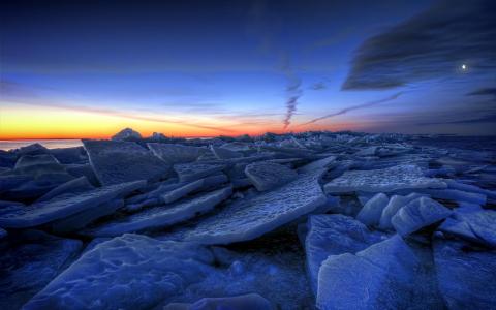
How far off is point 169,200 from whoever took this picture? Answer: 9.0 feet.
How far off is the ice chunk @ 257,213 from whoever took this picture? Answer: 7.6 feet.
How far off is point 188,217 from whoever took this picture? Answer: 8.2 feet.
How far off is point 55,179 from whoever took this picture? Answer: 10.4 feet.
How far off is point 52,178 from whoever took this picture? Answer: 10.4 feet.
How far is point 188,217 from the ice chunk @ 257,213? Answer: 2.1 feet.
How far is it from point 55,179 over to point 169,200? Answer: 5.0 feet.
